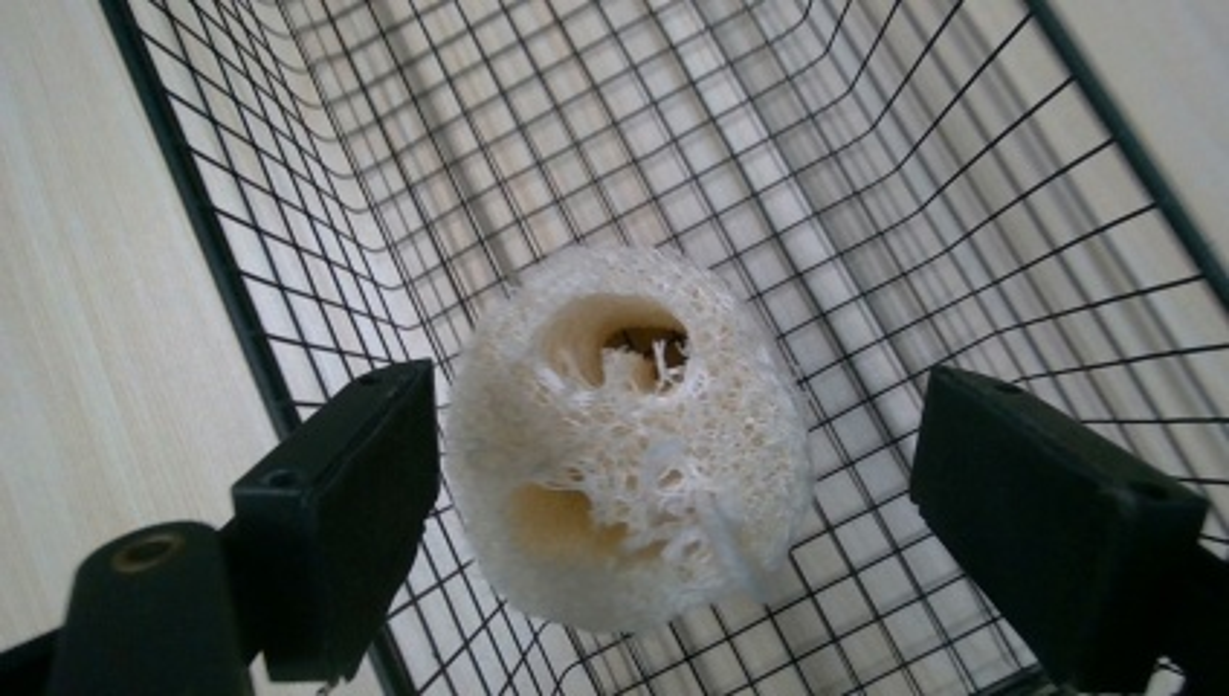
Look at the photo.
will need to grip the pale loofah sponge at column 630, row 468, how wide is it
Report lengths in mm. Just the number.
51
